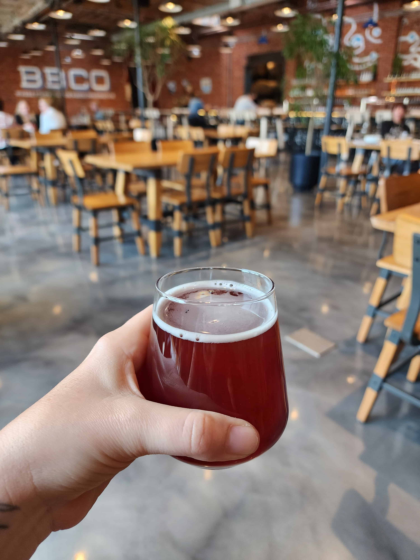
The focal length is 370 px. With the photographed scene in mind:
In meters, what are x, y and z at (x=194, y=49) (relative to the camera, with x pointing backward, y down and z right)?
(-16.25, -10.13, -0.67)

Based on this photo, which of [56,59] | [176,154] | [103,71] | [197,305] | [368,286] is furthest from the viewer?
[103,71]

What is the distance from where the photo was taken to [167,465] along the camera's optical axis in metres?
1.51

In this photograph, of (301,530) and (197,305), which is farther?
(301,530)

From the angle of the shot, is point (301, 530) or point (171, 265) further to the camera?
point (171, 265)

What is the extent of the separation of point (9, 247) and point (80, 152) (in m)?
2.26

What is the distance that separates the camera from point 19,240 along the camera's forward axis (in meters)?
4.24

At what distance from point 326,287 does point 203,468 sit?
267 cm

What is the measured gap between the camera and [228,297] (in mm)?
584

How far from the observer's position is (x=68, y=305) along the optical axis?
2.81 meters

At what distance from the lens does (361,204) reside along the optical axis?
19.2 ft

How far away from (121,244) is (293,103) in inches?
170

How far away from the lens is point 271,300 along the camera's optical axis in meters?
0.51

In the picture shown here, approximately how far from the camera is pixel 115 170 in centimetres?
519

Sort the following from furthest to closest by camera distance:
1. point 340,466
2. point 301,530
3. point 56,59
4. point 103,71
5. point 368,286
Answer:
point 103,71
point 56,59
point 368,286
point 340,466
point 301,530

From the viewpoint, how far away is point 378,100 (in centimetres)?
1177

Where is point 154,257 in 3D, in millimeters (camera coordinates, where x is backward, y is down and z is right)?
(-3686, -222, -556)

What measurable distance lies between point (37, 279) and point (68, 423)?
3.04 meters

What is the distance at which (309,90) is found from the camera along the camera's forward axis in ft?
37.3

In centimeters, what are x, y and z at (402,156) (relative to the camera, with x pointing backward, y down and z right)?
(-460, -154, 239)

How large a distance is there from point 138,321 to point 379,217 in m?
1.66

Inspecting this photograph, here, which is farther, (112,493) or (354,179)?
(354,179)

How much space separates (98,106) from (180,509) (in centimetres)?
1896
